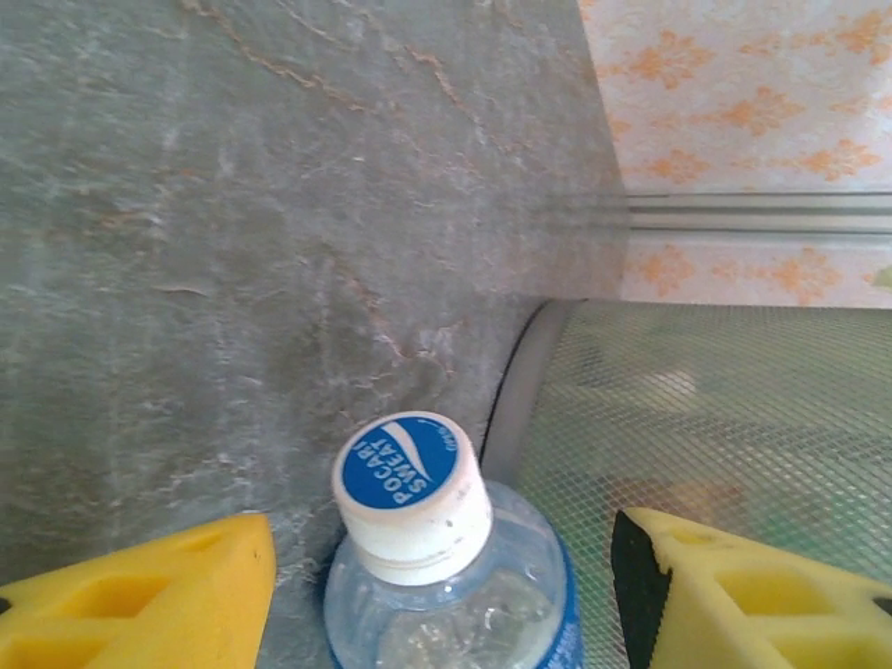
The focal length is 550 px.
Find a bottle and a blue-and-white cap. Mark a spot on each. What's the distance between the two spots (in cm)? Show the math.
Bottle: at (450, 574), depth ≈ 11.2 cm
Blue-and-white cap: at (410, 491), depth ≈ 10.4 cm
Offset across the image ≈ 2.1 cm
Depth offset = 11.2 - 10.4 = 0.8 cm
Straight-line distance = √(offset across the image² + depth offset²) = √(2.1² + 0.8²) = 2.2 cm
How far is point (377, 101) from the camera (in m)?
0.144
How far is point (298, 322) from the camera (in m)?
0.127
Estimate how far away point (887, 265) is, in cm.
49.0
